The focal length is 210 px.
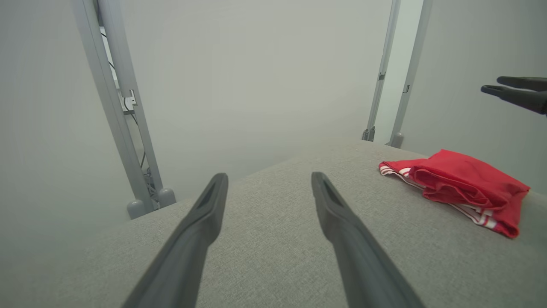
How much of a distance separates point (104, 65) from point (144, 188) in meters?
0.295

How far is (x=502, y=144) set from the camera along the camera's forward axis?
69.2 cm

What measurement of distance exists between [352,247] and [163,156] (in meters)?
0.575

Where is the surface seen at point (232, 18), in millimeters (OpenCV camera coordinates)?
(-105, -363, 516)

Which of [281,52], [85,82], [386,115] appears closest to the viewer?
[85,82]

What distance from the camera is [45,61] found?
343 mm

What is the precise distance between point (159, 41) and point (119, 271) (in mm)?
454

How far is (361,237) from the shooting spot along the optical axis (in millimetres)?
68

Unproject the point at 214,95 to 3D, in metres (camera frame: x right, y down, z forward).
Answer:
(-0.160, -0.182, 0.562)

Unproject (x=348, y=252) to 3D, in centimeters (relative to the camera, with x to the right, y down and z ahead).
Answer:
(2.4, 2.8, 6.7)

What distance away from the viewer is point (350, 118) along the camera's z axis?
0.964 meters

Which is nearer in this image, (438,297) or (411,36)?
(438,297)

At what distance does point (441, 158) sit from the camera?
382 millimetres

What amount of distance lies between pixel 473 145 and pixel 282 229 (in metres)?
0.902

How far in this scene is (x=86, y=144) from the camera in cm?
42.4

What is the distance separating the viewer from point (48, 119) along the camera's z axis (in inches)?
14.68

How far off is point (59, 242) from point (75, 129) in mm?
266

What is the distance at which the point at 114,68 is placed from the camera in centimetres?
41.7

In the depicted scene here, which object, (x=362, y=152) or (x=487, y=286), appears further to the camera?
(x=362, y=152)

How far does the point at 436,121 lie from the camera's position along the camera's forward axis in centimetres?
83.1

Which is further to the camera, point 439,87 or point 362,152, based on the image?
point 439,87

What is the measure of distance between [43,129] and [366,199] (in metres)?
0.587

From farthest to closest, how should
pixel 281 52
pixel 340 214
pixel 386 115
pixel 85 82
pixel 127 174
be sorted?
pixel 386 115 > pixel 281 52 > pixel 127 174 > pixel 85 82 > pixel 340 214
